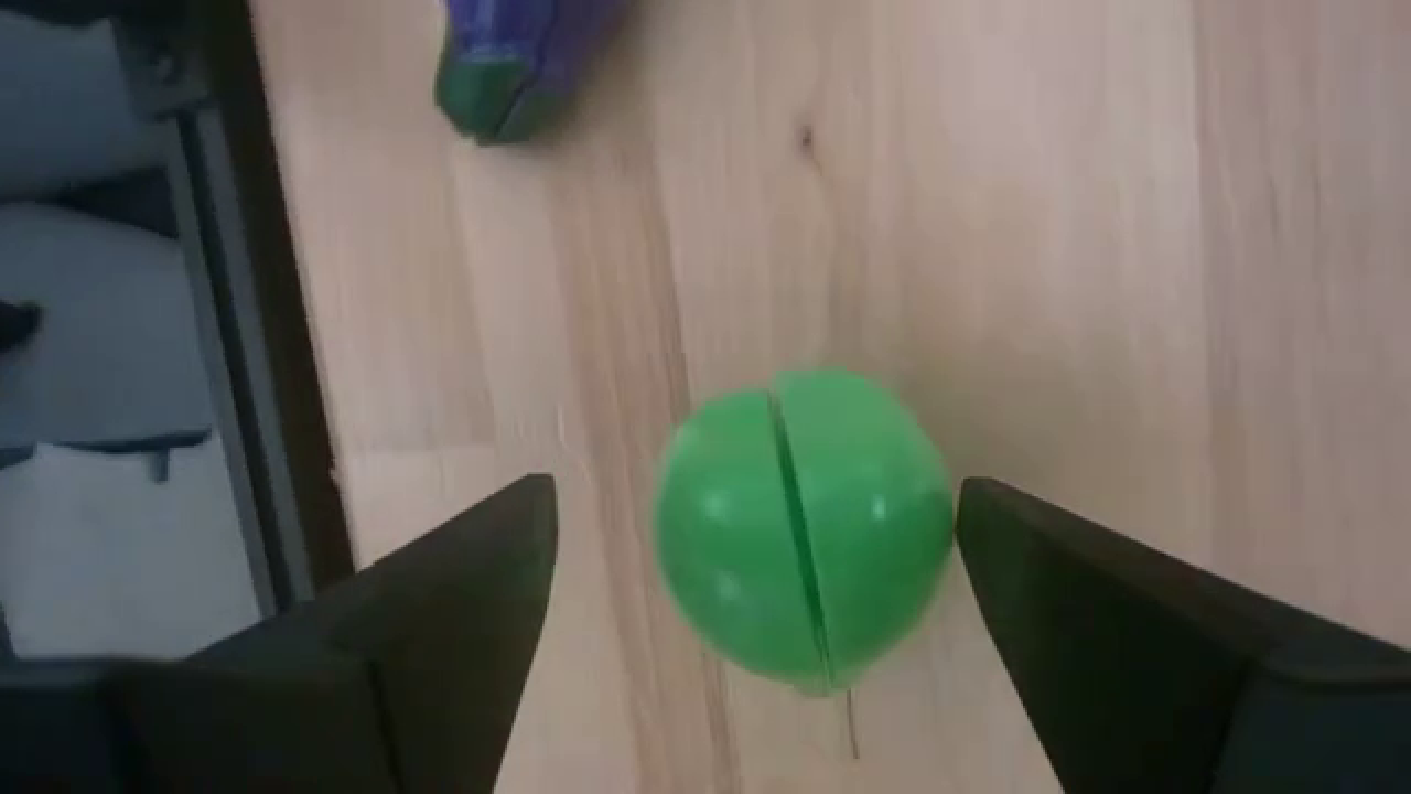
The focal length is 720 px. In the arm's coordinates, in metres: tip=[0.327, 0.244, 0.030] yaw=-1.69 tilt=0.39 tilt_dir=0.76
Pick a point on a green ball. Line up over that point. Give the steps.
Green ball: at (805, 530)
Going straight down, the gripper lands at: (772, 516)
Gap right in the image: about 0.004 m
Gap up in the image: about -0.002 m
Image right, in the arm's axes = (cos(yaw), sin(yaw)) = (cos(-1.69), sin(-1.69)) = (-0.119, -0.993)
Image up, in the arm's axes = (-sin(yaw), cos(yaw)) = (0.993, -0.119)
Move = gap right * image right + gap up * image up = 0.004 * (-0.119, -0.993) + (-0.002) * (0.993, -0.119) = (-0.002, -0.004) m
New position = tip + move = (0.327, 0.244) + (-0.002, -0.004) = (0.325, 0.240) m
Distance to move = sqrt((-0.002)^2 + (-0.004)^2) = 0.004 m
Lined up already (within 0.02 m)? 0.004 < 0.02, so yes
